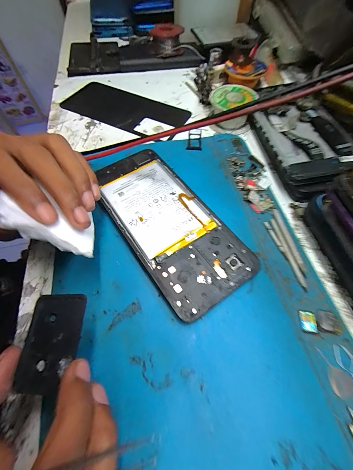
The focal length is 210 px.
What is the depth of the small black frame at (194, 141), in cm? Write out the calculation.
Edges: (193, 130), (193, 150)
Physical size across the view: about 2.3 cm
Apparent size = 150 - 130 = 20 px
Depth = focal length * physical size / apparent size = 210 * 2.3 / 20 = 24.1 cm
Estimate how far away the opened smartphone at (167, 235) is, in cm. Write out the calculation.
Edges: (119, 161), (226, 298)
Physical size across the view: about 14.9 cm
Apparent size = sqrt((226 - 119)^2 + (298 - 161)^2) = 174 px
Depth = focal length * physical size / apparent size = 210 * 14.9 / 174 = 18.0 cm
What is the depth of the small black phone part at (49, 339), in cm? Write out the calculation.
Edges: (67, 294), (35, 395)
Physical size across the view: about 5.4 cm
Apparent size = sqrt((67 - 35)^2 + (395 - 294)^2) = 106 px
Depth = focal length * physical size / apparent size = 210 * 5.4 / 106 = 10.7 cm
